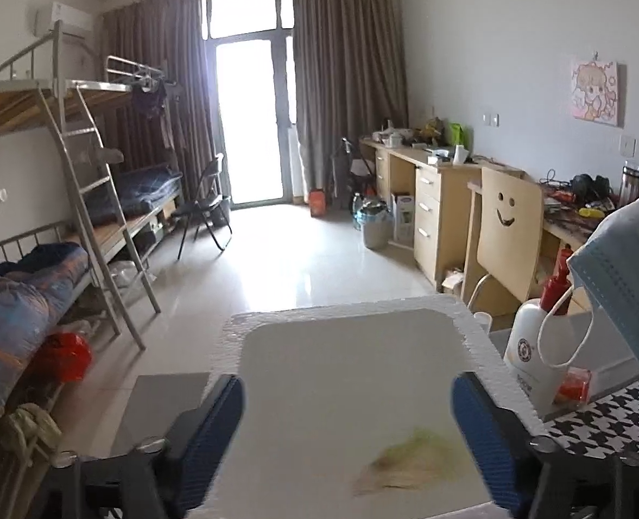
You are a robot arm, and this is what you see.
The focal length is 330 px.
The point at (x=513, y=215) and the balcony door near (x=248, y=118) are 3.1 m apart.
Along the camera's viewing axis, the balcony door near (x=248, y=118) is 3.4 m out.
Relative to the camera, the point at (x=206, y=21) sits at a depth of 2.9 m.
The real-world distance between the point at (x=353, y=236) and the point at (x=428, y=107) is approximately 1.4 m.
The straight-line distance between the point at (x=523, y=138) and the point at (x=206, y=21) is 3.4 m.
Comparing the point at (x=513, y=215) and the point at (x=305, y=24), the more distant object is the point at (x=305, y=24).
Of the point at (x=466, y=311) and the point at (x=353, y=236), the more distant from the viewpoint is the point at (x=353, y=236).
The photo places the point at (x=428, y=107) at a depth of 2.8 m.
